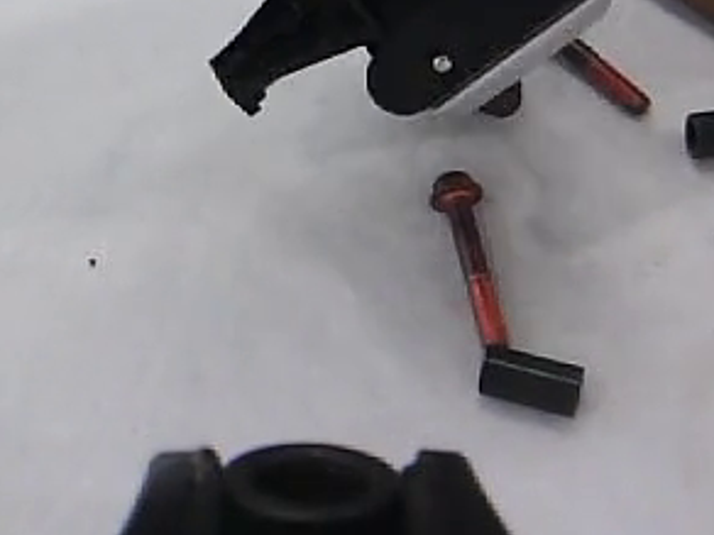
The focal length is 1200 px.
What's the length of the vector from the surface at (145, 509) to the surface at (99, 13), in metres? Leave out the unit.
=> 0.482
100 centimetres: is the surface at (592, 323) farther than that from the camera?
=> nope
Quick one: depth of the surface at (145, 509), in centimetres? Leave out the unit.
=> 9.4
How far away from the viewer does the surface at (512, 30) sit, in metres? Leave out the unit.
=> 0.347
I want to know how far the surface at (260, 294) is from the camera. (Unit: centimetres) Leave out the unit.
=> 46.7
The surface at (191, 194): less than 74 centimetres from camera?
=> yep
